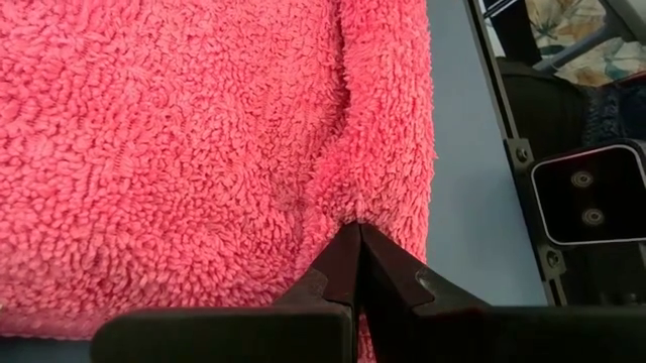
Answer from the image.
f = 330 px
3D distance between the point at [102, 71] and the point at [133, 168]	3cm
straight-line distance the point at [141, 216] to the point at [6, 120]	4cm
the point at [123, 157] distance to camera	9cm
